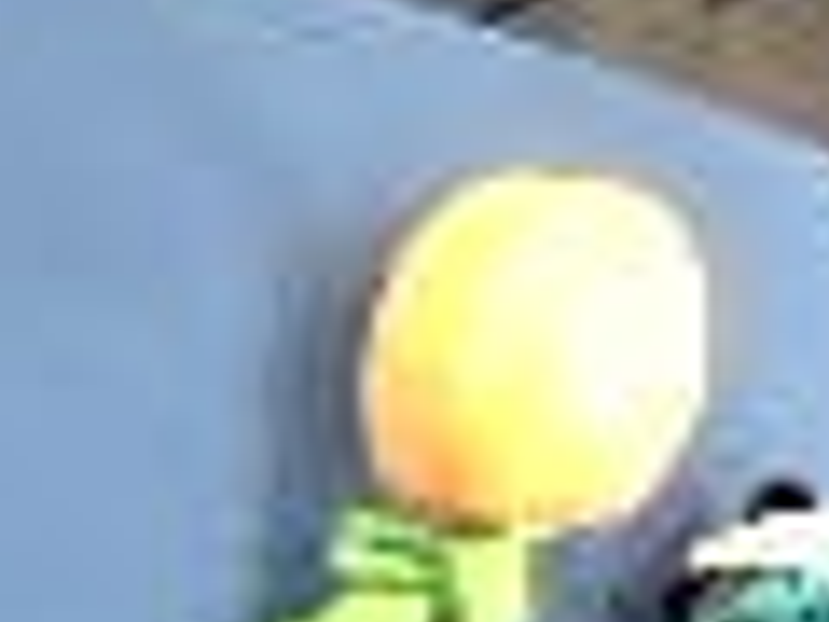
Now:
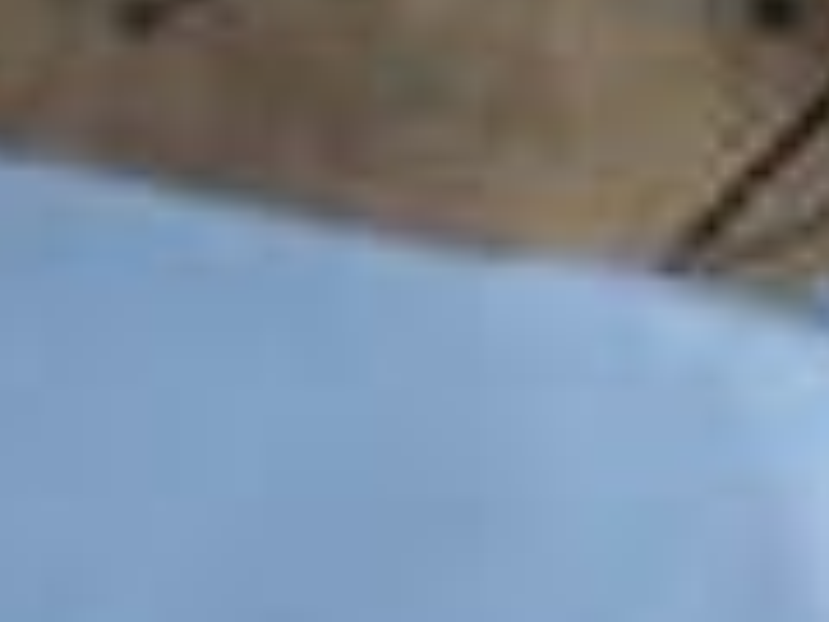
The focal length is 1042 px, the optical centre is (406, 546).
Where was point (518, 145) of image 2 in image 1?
hidden
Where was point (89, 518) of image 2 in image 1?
hidden
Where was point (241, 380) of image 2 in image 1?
[754, 228]
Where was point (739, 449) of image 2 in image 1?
out of view
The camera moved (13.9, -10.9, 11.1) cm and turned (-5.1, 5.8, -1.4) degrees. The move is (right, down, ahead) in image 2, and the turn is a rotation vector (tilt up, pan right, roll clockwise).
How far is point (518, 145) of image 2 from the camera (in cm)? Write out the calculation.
In image 1: hidden, so can't triangulate
Depth by eye ≈ 127.1 cm
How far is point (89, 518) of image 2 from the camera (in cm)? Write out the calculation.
In image 1: hidden, so can't triangulate
Depth by eye ≈ 24.2 cm
